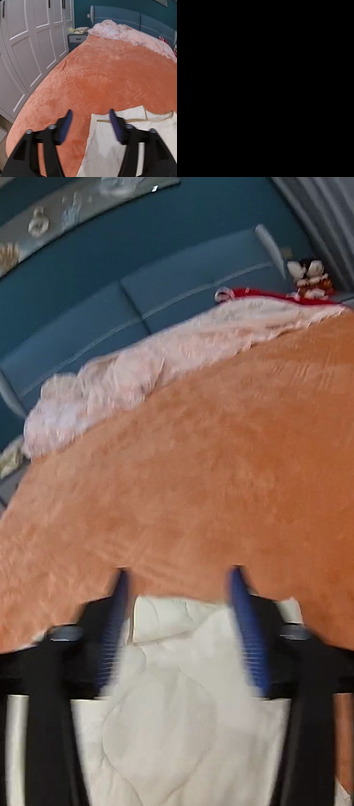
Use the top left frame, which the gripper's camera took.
Camera-to-blue nightstand at <77, 39> range? Use a full sentence.
The camera is separated from the blue nightstand at <77, 39> by 1.445 m.

Please report how much more distance separates the camera from the surface at <101, 18> than from the orange bedspread at <111, 76>. Use a full sentence.
Relative to the orange bedspread at <111, 76>, the surface at <101, 18> is further back by 0.697 m.

Where along the depth axis is the tan drawstring at <138, 119>, counting from the camera? Use a full sentence.
The distance between the lens and the tan drawstring at <138, 119> is 0.235 m.

